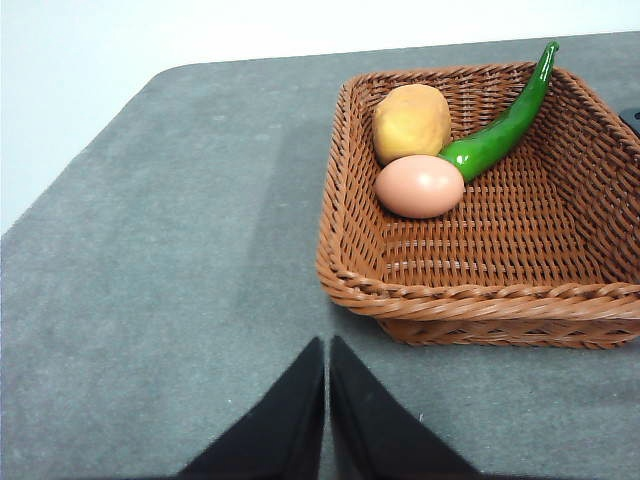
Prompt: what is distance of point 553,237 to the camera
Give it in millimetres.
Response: roughly 300 millimetres

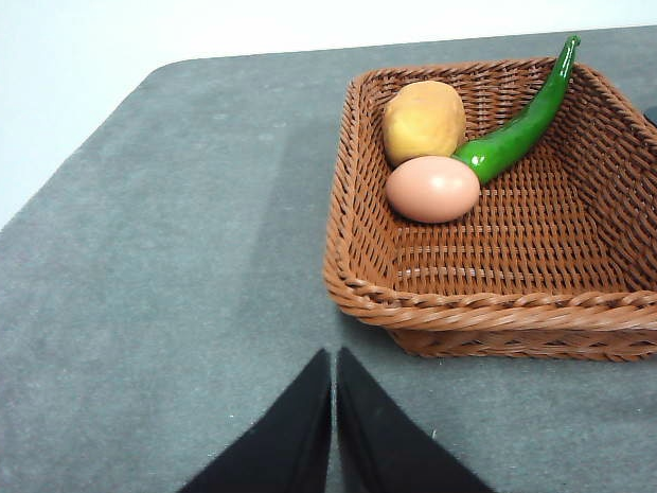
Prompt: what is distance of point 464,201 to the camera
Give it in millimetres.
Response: roughly 302 millimetres

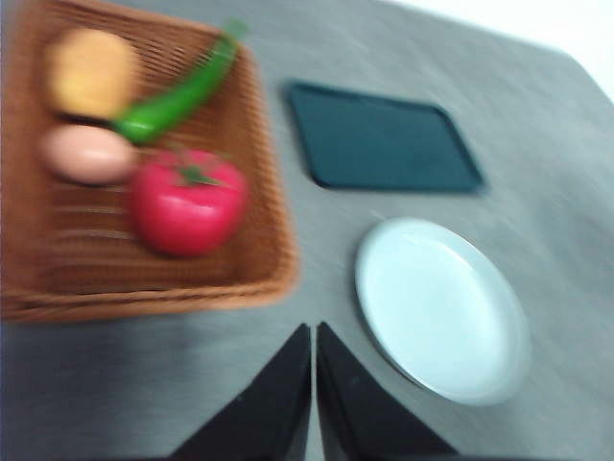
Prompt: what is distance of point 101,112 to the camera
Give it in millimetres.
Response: roughly 345 millimetres

